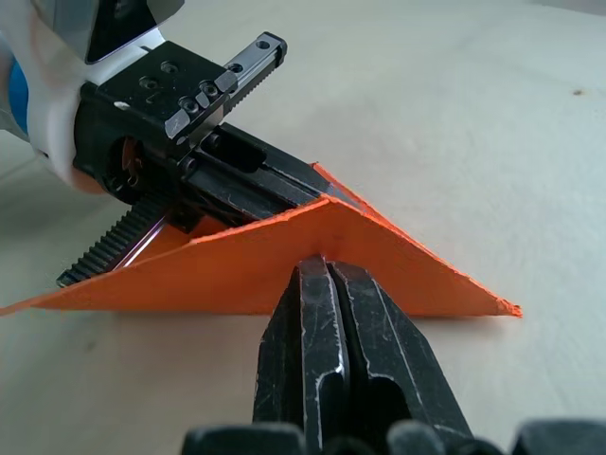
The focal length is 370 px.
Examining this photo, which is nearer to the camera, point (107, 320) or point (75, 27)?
point (75, 27)

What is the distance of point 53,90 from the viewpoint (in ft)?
0.358

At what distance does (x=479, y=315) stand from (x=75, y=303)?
0.394ft

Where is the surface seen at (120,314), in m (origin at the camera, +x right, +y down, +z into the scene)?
(-0.070, 0.034, 0.140)

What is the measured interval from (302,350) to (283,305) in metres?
0.016

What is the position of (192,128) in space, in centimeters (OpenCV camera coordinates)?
(-3.5, -3.0, 11.6)

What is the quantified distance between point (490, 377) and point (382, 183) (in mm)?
75

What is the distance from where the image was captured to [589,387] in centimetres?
9.1

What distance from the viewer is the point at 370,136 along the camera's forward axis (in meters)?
0.163

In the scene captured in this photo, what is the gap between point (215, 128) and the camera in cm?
12.9

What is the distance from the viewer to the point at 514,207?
12.8 cm

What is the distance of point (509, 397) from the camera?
0.094 m

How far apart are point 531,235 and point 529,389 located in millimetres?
49

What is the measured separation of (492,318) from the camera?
0.108 meters

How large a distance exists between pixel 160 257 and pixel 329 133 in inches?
4.00

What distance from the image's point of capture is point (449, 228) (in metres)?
0.128

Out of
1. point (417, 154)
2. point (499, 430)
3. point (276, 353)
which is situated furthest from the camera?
point (417, 154)

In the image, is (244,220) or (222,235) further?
(244,220)

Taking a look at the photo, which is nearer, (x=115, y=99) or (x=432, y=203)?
(x=115, y=99)

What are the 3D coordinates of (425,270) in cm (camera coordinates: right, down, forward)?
(3.4, 1.3, 10.3)

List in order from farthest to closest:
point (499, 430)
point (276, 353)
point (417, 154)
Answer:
point (417, 154)
point (499, 430)
point (276, 353)

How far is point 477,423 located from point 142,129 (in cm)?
12.2

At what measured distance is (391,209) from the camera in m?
0.136
